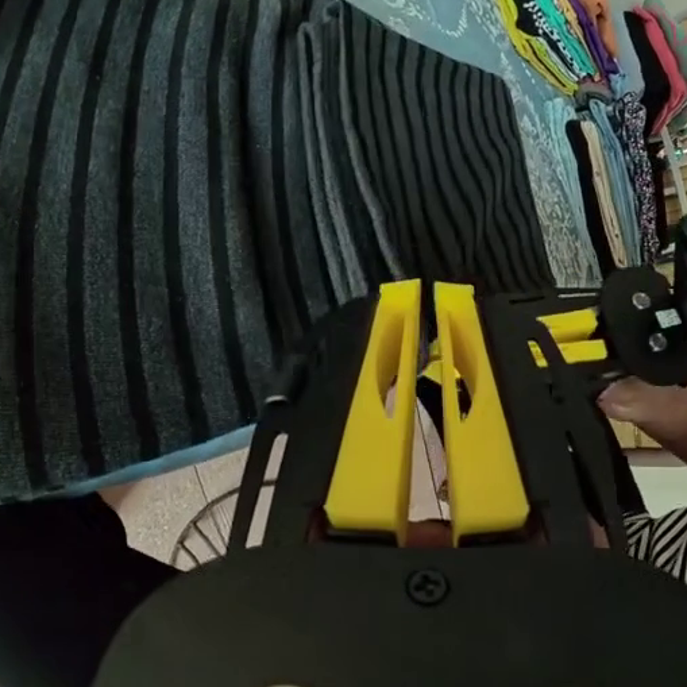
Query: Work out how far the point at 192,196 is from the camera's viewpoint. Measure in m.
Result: 0.250 m
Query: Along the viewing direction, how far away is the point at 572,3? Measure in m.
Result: 0.586 m
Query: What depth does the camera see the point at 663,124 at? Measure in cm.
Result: 101.3 cm
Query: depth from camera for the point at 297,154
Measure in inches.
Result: 12.0 in
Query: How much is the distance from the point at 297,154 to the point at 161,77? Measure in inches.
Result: 5.2 in
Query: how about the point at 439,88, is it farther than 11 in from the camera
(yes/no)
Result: yes
